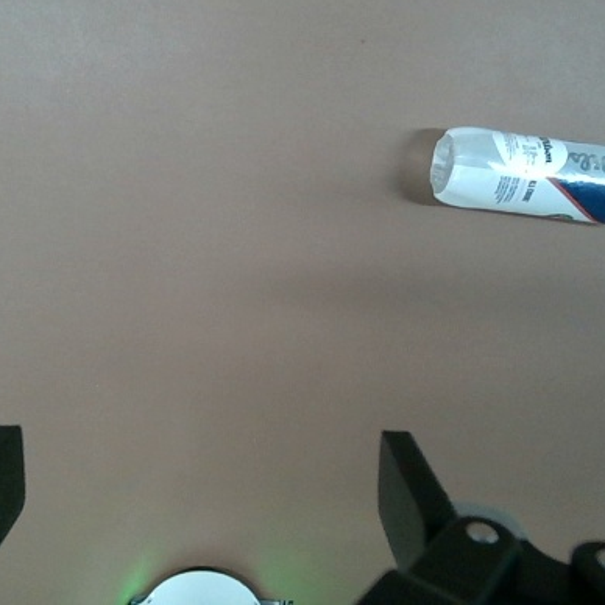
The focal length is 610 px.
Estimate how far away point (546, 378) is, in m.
0.66
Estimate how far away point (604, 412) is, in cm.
67.4
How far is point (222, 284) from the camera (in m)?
0.63
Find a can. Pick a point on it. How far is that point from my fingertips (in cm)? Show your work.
Where the fingertips would meet: pixel (202, 466), depth ≈ 16.4 cm
Can: pixel (487, 169), depth ≈ 54.4 cm
Ahead = object depth - fingertip depth = 54.4 - 16.4 = 38.0 cm
Right of the fingertips ≈ 23.3 cm
Down from the fingertips ≈ -12.4 cm
Straight-line distance = sqrt(ahead^2 + right^2 + down^2) = sqrt(38.0^2 + 23.3^2 + (-12.4)^2) = 46.3 cm
